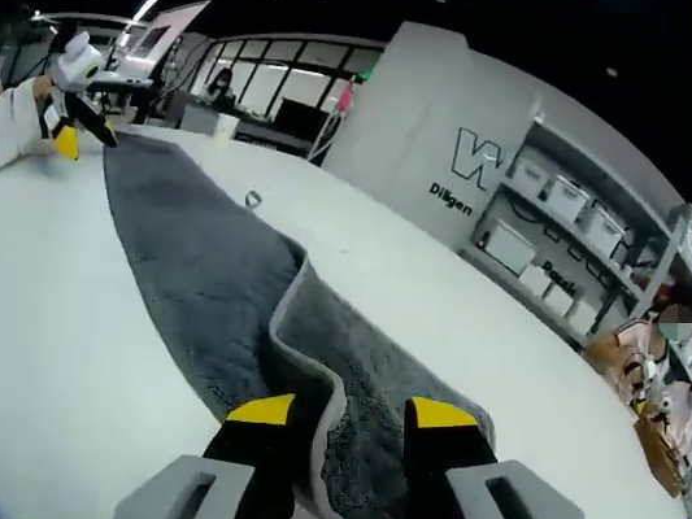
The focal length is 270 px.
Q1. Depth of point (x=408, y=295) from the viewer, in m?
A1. approx. 0.366 metres

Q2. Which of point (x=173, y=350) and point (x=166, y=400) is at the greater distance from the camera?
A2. point (x=173, y=350)

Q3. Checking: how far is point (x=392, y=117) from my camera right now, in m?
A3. approx. 2.512 metres

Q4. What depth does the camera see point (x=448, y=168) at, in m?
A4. approx. 2.406 metres

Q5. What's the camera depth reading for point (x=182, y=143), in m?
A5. approx. 0.539 metres

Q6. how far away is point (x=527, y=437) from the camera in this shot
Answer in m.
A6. approx. 0.194 metres

